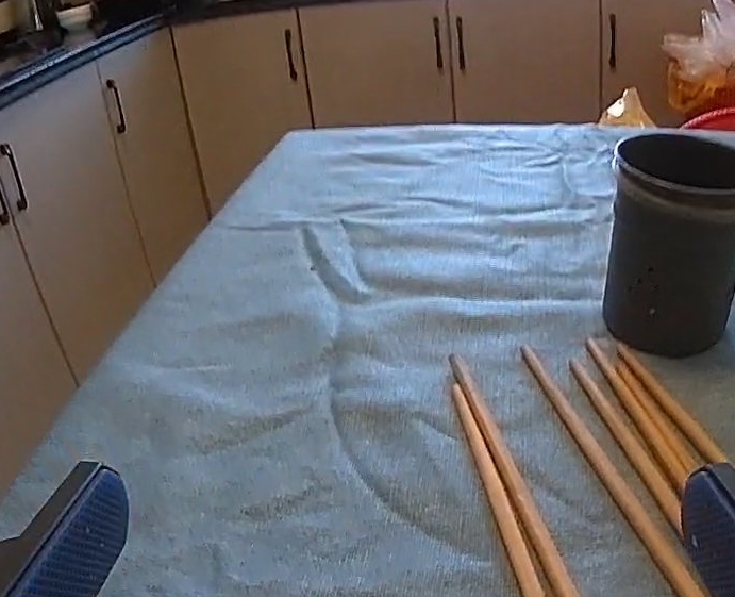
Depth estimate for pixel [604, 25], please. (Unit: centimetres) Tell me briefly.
Seen from the camera, pixel [604, 25] lies at a depth of 137.3 centimetres.
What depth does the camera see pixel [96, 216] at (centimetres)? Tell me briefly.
From where the picture was taken, pixel [96, 216] is about 131.2 centimetres away.
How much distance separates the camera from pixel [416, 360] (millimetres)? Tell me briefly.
The estimated depth of pixel [416, 360] from the camera is 351 millimetres.
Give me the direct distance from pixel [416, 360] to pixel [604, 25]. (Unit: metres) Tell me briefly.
The 3D distance between pixel [416, 360] and pixel [604, 25] comes to 1.333 metres.
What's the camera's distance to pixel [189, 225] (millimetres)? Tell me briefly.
The distance between the lens and pixel [189, 225] is 1765 millimetres.
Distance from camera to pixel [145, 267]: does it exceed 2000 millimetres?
no
